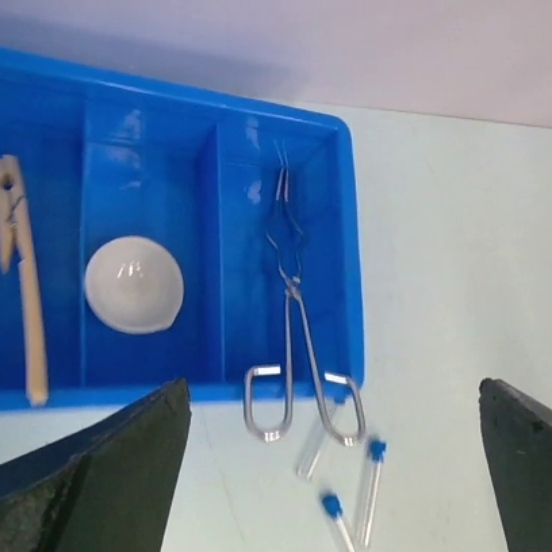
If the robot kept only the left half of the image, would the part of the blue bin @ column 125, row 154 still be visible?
yes
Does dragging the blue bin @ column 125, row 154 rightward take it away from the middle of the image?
no
